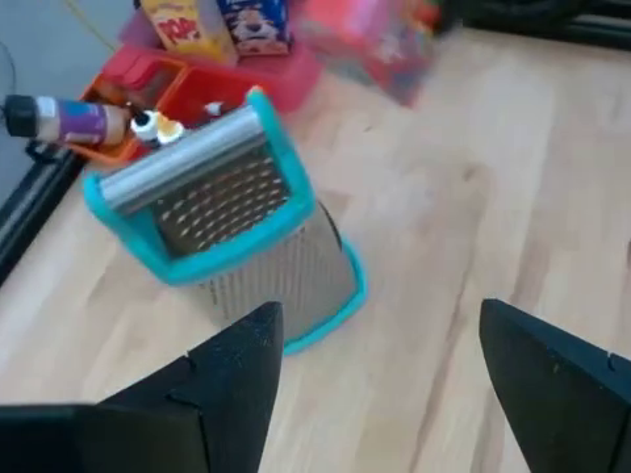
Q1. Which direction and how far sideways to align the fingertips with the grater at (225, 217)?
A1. 8.2 centimeters to the left.

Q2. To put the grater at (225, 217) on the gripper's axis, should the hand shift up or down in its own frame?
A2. Down.

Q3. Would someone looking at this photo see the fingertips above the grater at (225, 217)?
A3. No.

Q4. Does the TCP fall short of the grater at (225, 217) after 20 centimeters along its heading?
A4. No.

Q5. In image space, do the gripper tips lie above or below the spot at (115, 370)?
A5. Above.

